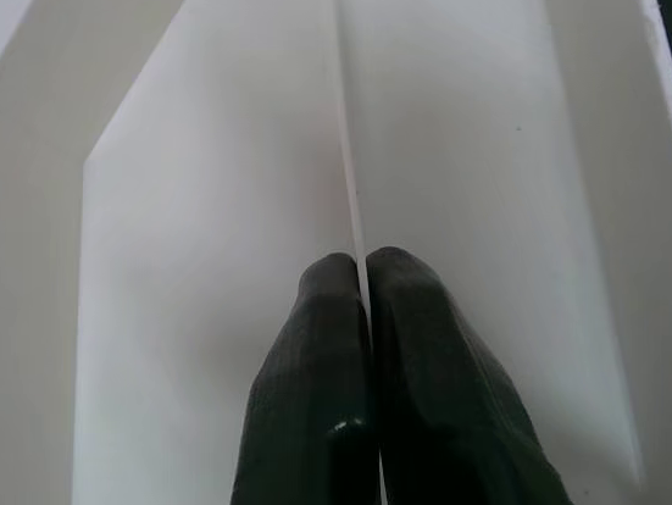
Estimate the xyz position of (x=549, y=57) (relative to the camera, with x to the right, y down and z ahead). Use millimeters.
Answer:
(56, -51, 130)

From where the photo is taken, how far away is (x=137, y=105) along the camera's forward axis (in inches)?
6.86

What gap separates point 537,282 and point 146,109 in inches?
5.48

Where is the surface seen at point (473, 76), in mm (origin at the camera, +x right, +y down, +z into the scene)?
(35, -45, 126)

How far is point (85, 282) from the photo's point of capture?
0.530 ft

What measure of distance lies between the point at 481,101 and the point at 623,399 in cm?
7.3

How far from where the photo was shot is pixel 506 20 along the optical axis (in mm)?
139

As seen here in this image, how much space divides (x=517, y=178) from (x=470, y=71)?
31mm

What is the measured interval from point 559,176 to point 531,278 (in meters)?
0.029

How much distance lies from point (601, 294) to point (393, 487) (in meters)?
0.064

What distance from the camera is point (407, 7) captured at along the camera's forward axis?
0.456ft

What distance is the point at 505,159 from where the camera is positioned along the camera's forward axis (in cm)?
12.0

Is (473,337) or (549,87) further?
(549,87)

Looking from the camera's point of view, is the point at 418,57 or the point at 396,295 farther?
the point at 418,57

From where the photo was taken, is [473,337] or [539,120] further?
[539,120]

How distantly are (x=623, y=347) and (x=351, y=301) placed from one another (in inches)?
2.49

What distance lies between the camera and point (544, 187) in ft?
0.390

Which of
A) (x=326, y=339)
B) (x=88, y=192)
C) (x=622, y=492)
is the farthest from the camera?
(x=88, y=192)

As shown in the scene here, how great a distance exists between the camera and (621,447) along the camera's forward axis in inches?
3.84

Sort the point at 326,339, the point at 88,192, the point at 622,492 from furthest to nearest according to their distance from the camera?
the point at 88,192 > the point at 622,492 > the point at 326,339

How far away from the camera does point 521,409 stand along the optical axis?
69mm

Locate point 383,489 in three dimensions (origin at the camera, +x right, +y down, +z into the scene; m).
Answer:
(0.007, 0.034, 0.072)

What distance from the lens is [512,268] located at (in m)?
0.111
